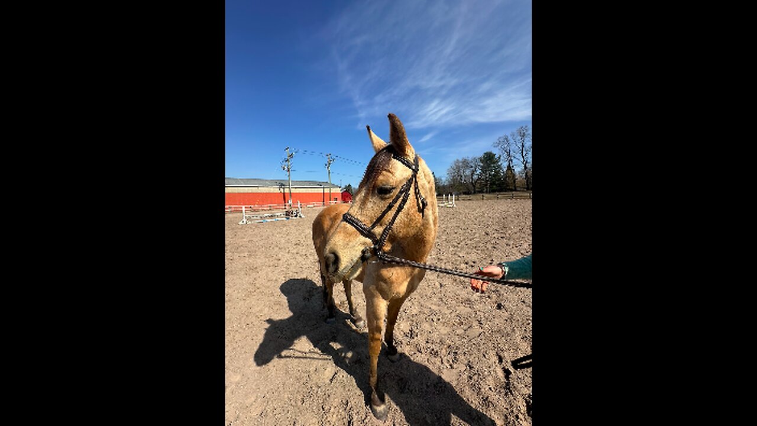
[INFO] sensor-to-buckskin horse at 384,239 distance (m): 1.60
